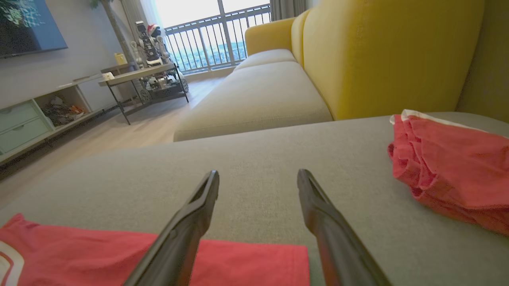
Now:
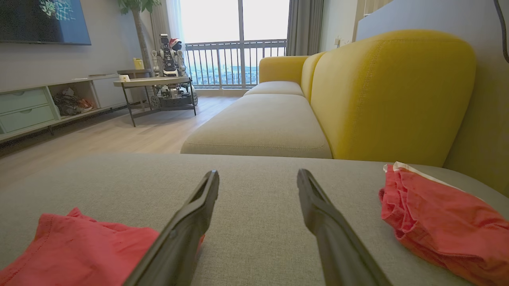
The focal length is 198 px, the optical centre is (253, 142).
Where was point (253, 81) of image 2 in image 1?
[243, 56]
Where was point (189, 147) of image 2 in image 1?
[180, 135]
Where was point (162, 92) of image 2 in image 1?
[150, 84]
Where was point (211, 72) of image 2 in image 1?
[197, 54]
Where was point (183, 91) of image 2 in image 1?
[172, 79]
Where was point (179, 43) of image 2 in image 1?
[157, 28]
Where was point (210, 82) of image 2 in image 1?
[198, 66]
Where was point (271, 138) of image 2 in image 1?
[265, 110]
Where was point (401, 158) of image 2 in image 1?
[408, 107]
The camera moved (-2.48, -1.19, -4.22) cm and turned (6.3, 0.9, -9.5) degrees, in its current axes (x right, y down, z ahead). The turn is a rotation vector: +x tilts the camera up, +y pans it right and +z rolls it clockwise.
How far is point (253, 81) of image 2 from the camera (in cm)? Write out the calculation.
Same point in image 1: (243, 56)
Lens distortion: small
Corrected for the turn = (243, 56) rotated by (-6.3, -0.9, 9.5) degrees = (252, 80)
Shift in x = 252 - 253 = -1 px, too small to triangulate
Depth by eye ≈ 392.2 cm
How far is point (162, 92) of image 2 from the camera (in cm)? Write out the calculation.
Same point in image 1: (150, 84)
Lens distortion: small
Corrected for the turn = (150, 84) rotated by (-6.3, -0.9, 9.5) degrees = (158, 91)
Shift in x = 158 - 162 = -4 px, too small to triangulate
Depth by eye ≈ 298.1 cm
